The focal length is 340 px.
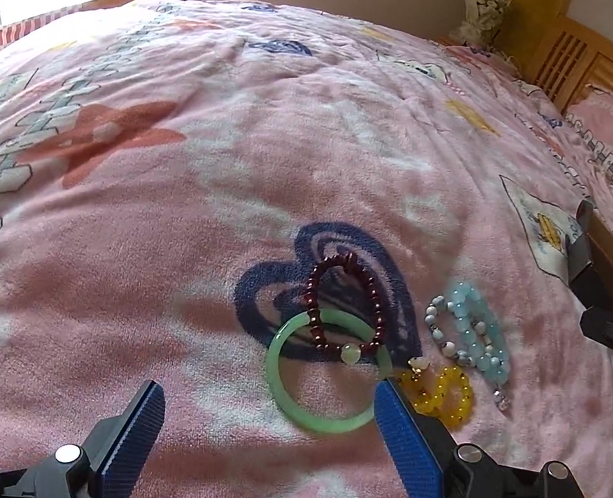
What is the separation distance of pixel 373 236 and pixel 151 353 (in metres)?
0.173

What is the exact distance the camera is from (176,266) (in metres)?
0.196

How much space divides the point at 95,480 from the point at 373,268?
0.680ft

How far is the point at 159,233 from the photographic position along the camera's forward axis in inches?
8.18

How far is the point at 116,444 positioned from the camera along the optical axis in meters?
0.069

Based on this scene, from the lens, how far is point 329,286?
0.216 metres

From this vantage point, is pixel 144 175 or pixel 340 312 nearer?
pixel 340 312

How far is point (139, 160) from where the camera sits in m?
0.251

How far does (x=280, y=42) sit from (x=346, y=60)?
0.144 meters

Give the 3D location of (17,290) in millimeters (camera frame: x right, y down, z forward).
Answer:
(-181, 18, 156)

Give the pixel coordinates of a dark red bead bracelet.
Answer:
(314, 303)

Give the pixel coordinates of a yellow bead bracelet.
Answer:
(451, 402)

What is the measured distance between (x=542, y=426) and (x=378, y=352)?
156 millimetres

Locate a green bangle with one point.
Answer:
(324, 425)

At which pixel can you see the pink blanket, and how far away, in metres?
(158,265), 0.193 metres

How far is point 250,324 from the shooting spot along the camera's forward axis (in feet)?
0.621

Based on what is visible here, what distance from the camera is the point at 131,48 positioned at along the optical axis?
0.470m

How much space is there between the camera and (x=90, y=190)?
0.719 ft

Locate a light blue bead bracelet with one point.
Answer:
(481, 337)

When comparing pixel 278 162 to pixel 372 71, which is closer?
pixel 278 162

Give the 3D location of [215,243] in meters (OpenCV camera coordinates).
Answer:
(-0.059, -0.004, 0.215)
